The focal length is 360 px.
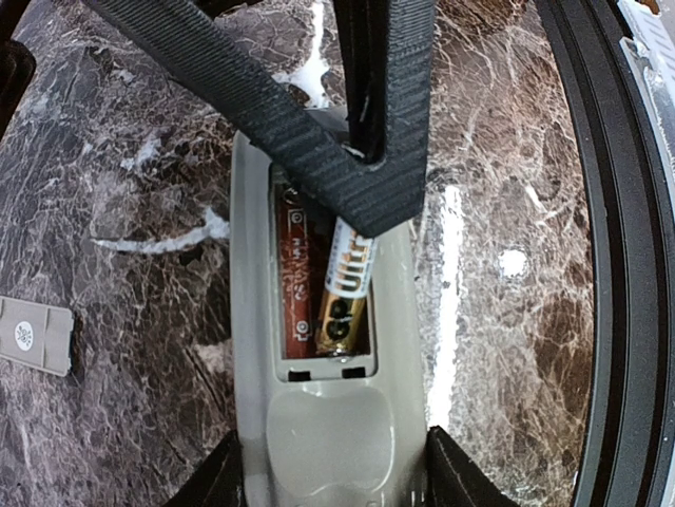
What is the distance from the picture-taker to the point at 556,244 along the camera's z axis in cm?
11.1

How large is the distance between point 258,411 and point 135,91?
0.431 ft

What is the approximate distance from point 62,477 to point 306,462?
9.9 centimetres

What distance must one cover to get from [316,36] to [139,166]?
0.087m

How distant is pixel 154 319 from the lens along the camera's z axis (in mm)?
105

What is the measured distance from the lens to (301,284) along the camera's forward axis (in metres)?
0.089

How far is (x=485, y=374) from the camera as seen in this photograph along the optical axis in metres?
0.101

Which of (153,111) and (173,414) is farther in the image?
(153,111)

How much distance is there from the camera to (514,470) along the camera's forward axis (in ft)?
0.305

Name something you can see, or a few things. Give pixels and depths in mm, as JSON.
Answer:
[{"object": "battery", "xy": [347, 290], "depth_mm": 82}, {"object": "remote control", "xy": [327, 423], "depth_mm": 78}]

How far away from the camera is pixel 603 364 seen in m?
0.100

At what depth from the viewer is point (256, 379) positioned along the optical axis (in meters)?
0.083

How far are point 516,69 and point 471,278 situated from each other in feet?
0.321

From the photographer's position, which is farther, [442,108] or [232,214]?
[442,108]

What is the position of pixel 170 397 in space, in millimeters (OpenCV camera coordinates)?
(-49, 44, 99)

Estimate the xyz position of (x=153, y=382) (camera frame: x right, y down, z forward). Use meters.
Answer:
(-0.055, 0.040, 0.100)

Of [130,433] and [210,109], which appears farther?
[210,109]

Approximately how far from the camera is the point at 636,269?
4.26 inches
